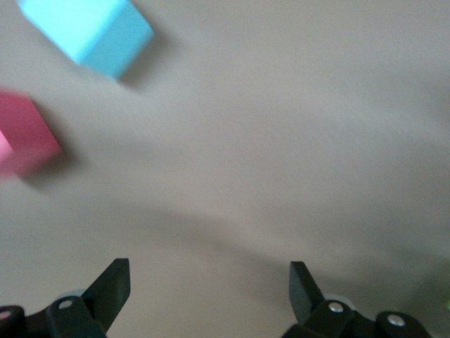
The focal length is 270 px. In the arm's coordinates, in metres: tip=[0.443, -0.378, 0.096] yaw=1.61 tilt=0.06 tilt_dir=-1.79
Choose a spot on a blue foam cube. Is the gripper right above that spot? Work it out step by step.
Blue foam cube: at (102, 34)
Spot straight below the gripper: (223, 227)
Error right in the picture ≈ -0.084 m
Error up in the picture ≈ 0.164 m
Picture right, in the arm's axes = (cos(yaw), sin(yaw)) = (cos(1.61), sin(1.61)) = (-0.039, 0.999)
Picture up, in the arm's axes = (-sin(yaw), cos(yaw)) = (-0.999, -0.039)
Move = error right × picture right + error up × picture up = -0.084 × (-0.039, 0.999) + 0.164 × (-0.999, -0.039) = (-0.161, -0.090) m
Goal = tip + move = (0.443, -0.378) + (-0.161, -0.090) = (0.282, -0.468) m
Distance to move = √((-0.161)² + (-0.090)²) = 0.184 m
Lined up (within 0.02 m)? 0.184 ≥ 0.02, so no
